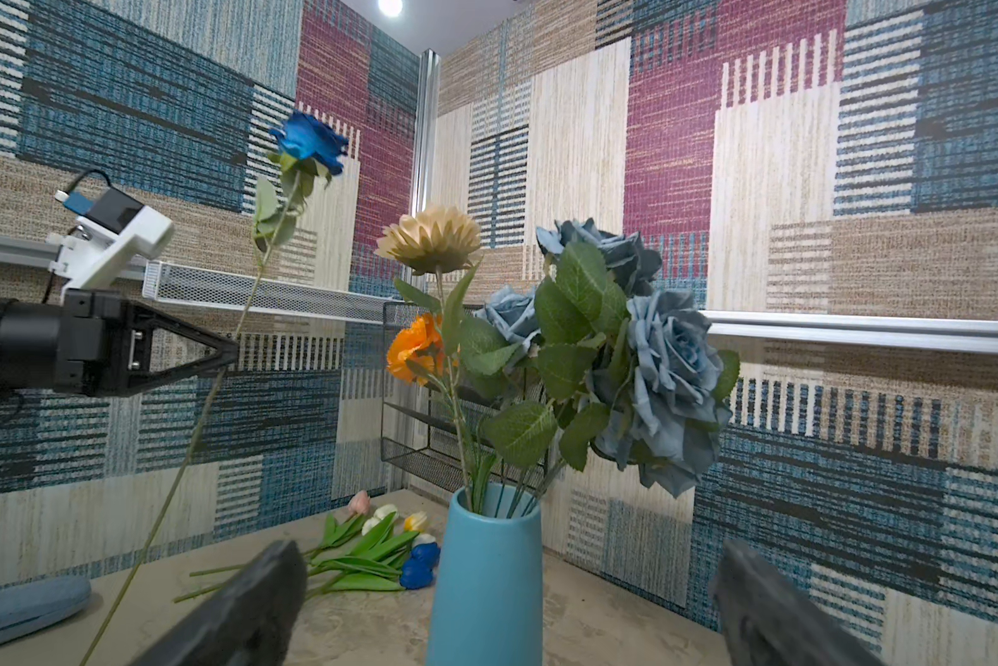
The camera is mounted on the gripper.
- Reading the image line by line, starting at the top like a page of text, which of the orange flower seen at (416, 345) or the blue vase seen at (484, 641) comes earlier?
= the orange flower
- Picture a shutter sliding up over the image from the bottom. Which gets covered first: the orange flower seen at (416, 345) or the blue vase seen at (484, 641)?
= the blue vase
